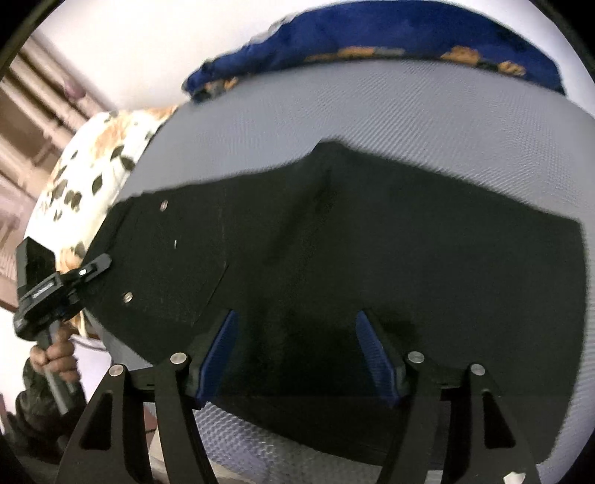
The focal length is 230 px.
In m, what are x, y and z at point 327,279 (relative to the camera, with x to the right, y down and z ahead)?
(0.021, 0.020, 0.157)

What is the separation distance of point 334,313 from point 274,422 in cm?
9.0

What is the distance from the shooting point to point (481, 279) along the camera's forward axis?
11.8 cm

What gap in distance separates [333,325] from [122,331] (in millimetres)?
224

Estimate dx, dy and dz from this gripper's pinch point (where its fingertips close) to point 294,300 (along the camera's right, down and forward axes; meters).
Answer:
(-0.002, -0.002, 0.029)

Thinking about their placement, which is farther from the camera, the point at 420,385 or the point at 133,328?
the point at 133,328

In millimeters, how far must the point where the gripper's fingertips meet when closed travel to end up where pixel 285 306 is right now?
30

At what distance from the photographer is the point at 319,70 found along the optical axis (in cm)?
29.4

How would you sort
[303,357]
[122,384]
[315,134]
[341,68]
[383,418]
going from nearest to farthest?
[122,384] → [383,418] → [303,357] → [315,134] → [341,68]

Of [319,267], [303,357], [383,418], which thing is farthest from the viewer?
[319,267]

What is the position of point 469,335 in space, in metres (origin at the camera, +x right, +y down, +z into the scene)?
(0.111, 0.054, 0.109)

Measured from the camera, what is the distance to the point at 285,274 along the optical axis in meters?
0.17

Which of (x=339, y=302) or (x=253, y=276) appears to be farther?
(x=253, y=276)

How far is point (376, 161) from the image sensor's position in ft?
0.57

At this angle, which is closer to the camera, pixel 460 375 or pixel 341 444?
pixel 460 375

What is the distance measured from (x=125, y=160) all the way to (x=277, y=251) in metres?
0.52

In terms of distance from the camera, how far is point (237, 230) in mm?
193

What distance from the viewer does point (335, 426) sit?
4.41 inches

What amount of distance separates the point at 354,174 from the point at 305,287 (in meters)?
0.10

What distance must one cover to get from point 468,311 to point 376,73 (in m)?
0.33

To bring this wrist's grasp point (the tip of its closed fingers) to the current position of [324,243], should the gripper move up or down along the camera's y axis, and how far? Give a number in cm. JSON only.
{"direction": "up", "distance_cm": 4.2}

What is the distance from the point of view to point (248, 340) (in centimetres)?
15.4

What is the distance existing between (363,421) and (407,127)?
10.07 inches

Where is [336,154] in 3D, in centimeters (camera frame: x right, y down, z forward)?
(3.5, -8.5, 18.5)

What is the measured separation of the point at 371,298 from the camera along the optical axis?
0.14 m

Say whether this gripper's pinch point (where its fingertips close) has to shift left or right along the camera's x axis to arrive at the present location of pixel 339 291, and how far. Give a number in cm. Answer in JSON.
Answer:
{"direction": "right", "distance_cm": 2.8}

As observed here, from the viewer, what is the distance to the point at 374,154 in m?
0.18
